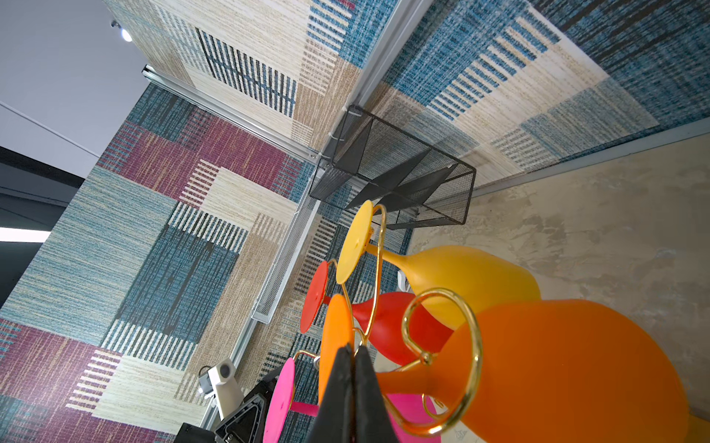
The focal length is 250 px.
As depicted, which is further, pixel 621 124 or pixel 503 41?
pixel 621 124

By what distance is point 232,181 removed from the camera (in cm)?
78.3

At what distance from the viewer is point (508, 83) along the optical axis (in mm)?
388

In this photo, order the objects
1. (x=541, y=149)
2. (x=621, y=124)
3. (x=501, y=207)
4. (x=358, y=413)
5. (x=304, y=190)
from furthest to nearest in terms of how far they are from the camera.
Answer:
1. (x=304, y=190)
2. (x=501, y=207)
3. (x=541, y=149)
4. (x=621, y=124)
5. (x=358, y=413)

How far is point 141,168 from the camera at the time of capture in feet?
2.331

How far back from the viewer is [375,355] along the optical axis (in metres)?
0.799

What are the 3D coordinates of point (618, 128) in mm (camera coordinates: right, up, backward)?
(406, 129, -378)

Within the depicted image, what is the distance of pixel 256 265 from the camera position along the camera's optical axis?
778 mm

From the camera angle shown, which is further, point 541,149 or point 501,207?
point 501,207

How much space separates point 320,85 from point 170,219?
55.9 cm

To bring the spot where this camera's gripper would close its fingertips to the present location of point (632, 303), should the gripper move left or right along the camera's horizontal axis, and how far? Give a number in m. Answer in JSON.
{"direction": "right", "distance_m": 0.338}

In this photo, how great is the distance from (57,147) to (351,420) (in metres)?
2.738

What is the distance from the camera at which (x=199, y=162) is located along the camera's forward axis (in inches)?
29.92

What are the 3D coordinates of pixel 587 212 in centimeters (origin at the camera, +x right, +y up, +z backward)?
(36.3, 0.8, -38.2)

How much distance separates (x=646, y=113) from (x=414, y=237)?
22.52 inches

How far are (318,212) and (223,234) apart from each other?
0.988ft

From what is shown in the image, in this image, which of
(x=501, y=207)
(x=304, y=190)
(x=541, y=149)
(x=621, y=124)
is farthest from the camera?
(x=304, y=190)

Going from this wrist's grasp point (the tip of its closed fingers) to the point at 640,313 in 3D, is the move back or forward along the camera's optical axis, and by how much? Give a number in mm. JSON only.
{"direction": "forward", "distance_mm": 194}

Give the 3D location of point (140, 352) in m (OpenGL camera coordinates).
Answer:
(-0.560, -0.334, -0.661)

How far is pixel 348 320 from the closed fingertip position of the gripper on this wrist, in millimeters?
15

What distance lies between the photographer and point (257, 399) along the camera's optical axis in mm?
355

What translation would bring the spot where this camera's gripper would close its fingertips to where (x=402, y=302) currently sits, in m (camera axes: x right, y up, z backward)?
(0.062, -0.042, -0.201)

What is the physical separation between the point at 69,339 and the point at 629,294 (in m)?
1.107

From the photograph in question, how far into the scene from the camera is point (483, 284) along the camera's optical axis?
20.9cm

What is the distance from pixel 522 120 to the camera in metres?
0.436

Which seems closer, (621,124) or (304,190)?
(621,124)

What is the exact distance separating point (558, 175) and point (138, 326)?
102.7 centimetres
